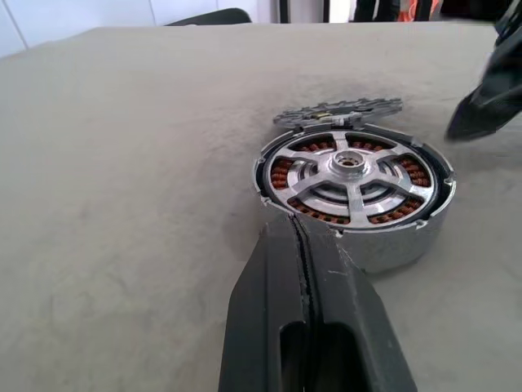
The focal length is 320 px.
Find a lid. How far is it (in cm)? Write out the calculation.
Position in the image: (298, 118)
Endpoints: (273, 119), (401, 107)
Size in the image = sqrt((401 - 273)^2 + (119 - 107)^2) = 129 px
Physical size ≈ 9.3 cm
Distance = focal length * physical size / size in the image = 320 * 9.3 / 129 = 23.1 cm
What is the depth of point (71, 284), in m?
0.134
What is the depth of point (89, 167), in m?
0.209
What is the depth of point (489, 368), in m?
0.095
